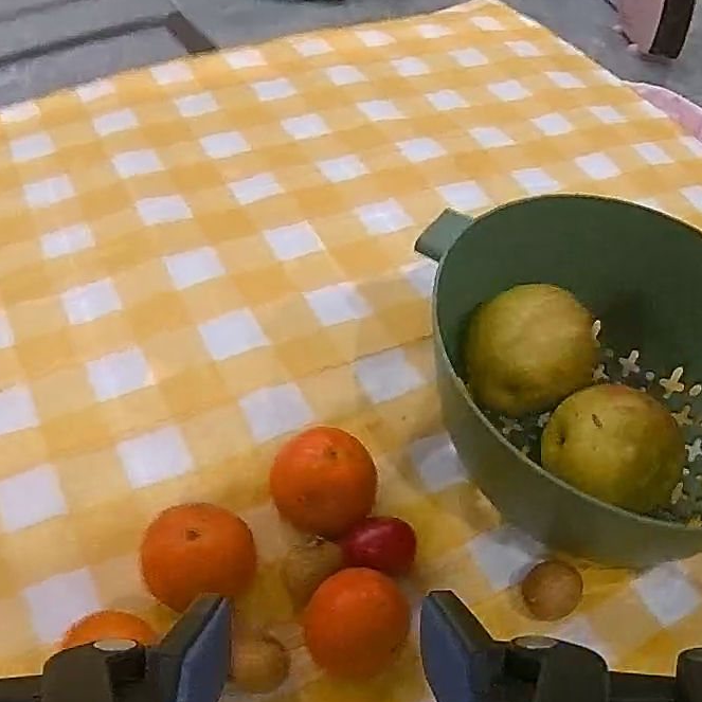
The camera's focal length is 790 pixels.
Please work out how wide the orange at x=323, y=478 is. I need it in millimetres.
45 mm
Estimate depth: the green colander. I need it in millimetres.
397 mm
